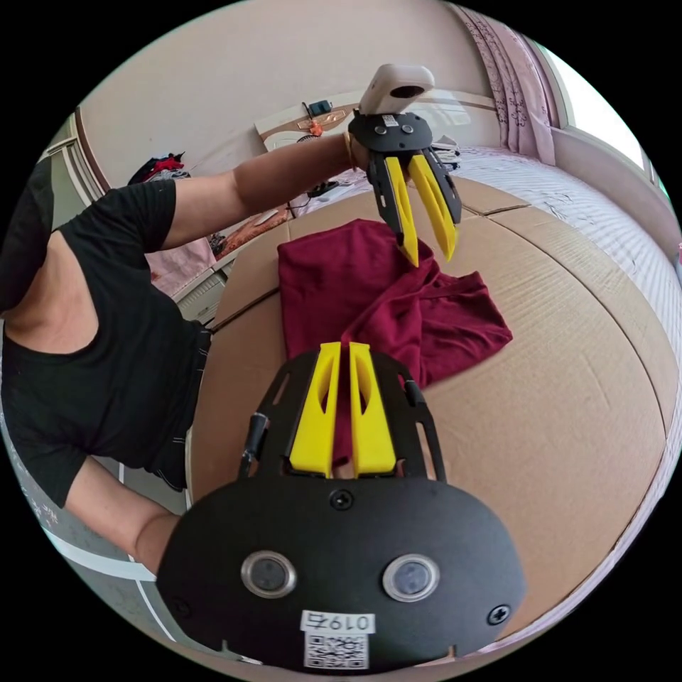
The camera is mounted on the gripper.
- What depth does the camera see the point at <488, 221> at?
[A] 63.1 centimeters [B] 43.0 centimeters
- A
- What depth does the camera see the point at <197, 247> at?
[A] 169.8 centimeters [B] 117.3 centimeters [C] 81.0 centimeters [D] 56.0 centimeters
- A
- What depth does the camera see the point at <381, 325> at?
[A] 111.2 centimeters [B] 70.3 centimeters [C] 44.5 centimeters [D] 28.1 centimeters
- C
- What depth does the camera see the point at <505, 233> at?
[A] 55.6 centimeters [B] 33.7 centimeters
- A
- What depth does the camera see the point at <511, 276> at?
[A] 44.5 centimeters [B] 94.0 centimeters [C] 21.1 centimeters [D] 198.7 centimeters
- A
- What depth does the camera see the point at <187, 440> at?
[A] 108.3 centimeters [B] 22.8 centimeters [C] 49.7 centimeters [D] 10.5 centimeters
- C
